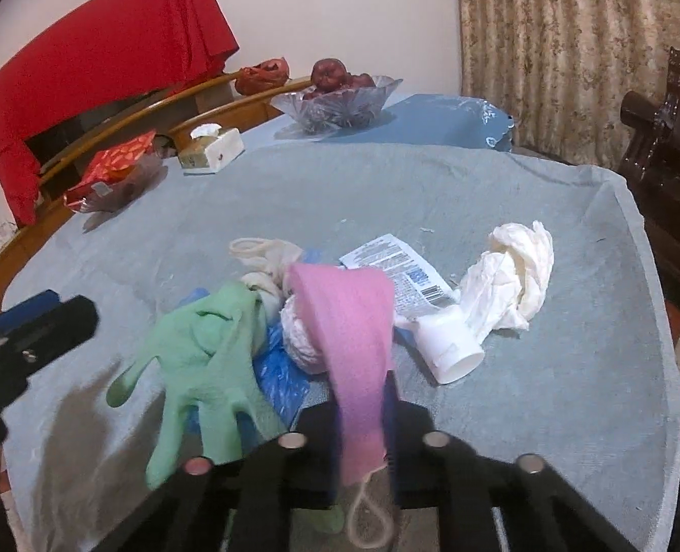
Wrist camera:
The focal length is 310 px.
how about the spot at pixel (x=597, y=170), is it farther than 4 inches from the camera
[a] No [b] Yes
[b] Yes
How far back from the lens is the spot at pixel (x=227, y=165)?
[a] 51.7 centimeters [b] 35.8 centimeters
[a] 51.7 centimeters
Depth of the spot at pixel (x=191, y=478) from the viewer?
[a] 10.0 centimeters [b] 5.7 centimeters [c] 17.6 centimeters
[b] 5.7 centimeters
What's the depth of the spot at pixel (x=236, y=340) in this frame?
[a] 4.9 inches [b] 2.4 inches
[a] 4.9 inches
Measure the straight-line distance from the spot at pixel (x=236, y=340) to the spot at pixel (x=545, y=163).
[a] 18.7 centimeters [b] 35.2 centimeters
[b] 35.2 centimeters
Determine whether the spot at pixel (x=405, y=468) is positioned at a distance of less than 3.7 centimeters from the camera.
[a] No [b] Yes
[a] No
